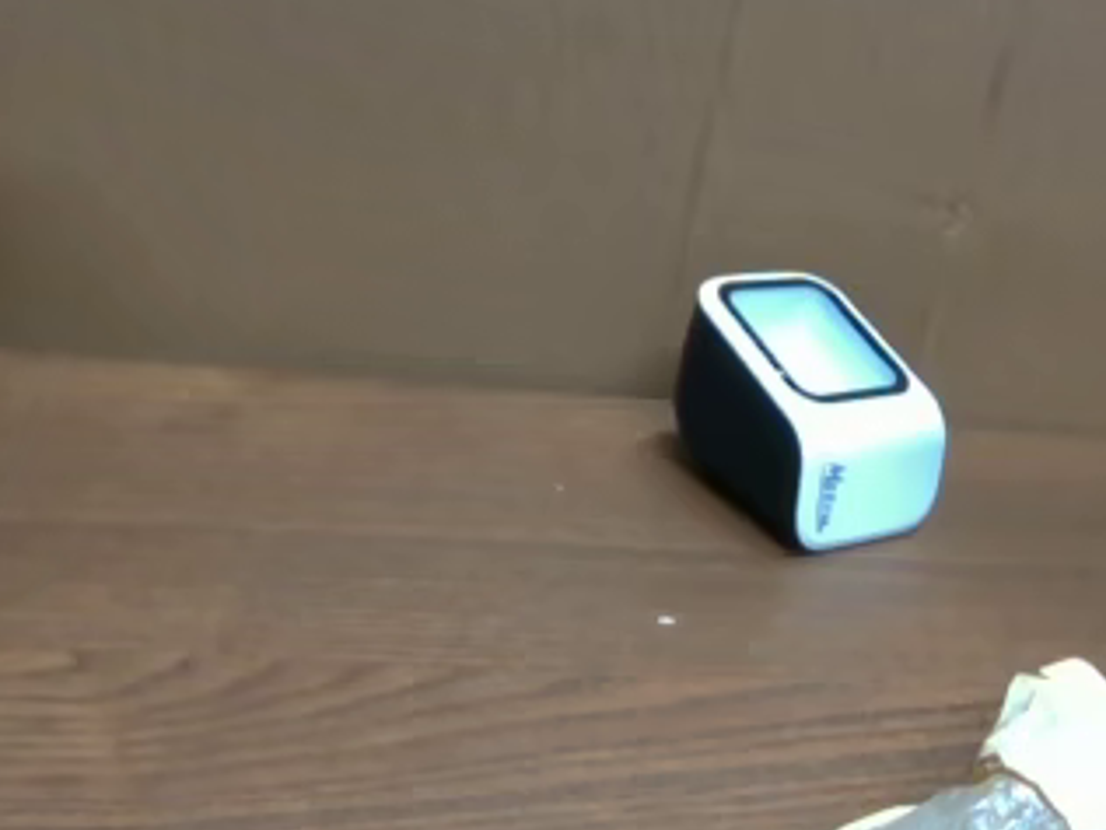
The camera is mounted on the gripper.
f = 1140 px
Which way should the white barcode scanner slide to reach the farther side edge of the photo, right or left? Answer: left
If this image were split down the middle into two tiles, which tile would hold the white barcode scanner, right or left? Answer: right
